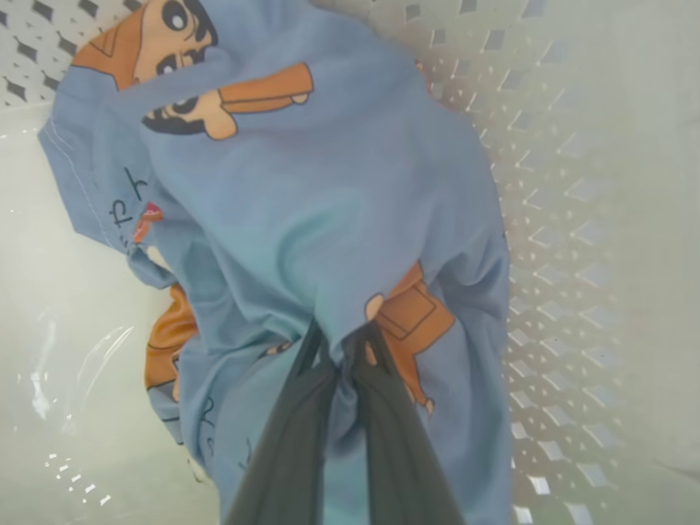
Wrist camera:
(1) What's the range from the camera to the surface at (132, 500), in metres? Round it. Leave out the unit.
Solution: 0.18
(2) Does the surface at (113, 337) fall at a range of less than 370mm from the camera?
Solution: Yes.
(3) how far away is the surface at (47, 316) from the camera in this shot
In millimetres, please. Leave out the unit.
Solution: 181
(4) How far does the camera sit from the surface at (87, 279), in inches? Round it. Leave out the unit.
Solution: 7
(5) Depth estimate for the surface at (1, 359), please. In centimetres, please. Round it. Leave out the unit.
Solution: 17
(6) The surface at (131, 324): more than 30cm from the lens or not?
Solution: No.
